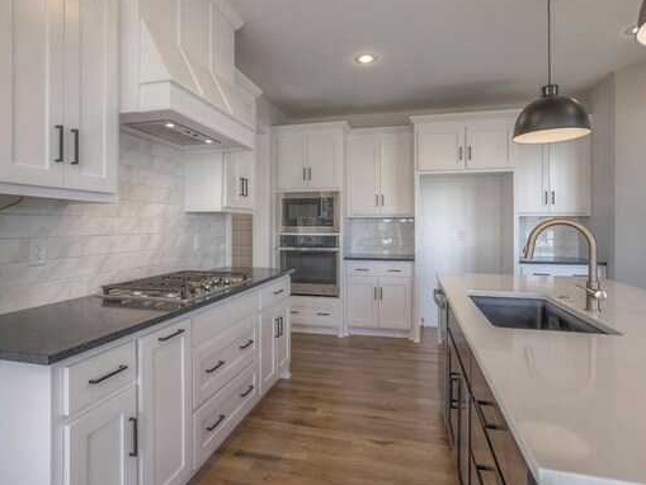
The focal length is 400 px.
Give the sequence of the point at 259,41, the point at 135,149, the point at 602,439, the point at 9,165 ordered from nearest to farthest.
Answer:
1. the point at 602,439
2. the point at 9,165
3. the point at 135,149
4. the point at 259,41

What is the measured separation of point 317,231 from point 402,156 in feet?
4.25

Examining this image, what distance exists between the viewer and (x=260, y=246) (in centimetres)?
443

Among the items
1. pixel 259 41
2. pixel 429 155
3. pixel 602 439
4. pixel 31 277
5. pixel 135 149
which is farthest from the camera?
pixel 429 155

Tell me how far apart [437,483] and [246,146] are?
2.17m

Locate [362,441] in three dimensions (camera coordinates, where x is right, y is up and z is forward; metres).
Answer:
(0.22, -1.14, 2.32)

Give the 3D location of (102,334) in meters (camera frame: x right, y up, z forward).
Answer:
(-0.73, -0.30, 1.30)

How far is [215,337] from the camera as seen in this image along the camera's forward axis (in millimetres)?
2024

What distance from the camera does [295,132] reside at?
4426mm

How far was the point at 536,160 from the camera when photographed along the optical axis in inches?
169

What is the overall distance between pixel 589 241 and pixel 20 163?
2.13 meters

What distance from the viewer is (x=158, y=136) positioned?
7.73 ft

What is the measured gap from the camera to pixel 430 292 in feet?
16.2

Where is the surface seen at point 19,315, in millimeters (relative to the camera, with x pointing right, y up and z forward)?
(-1201, -288, 1540)

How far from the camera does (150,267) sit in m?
2.45

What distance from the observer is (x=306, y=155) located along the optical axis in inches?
174

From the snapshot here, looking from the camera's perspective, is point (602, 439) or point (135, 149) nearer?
point (602, 439)

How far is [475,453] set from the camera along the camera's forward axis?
4.46 ft

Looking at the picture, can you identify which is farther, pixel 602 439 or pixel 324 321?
pixel 324 321

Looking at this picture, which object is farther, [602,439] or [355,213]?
[355,213]

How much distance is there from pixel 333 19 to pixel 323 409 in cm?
268

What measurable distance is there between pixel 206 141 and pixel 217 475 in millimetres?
1863

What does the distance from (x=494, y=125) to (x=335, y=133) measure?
1.64 m
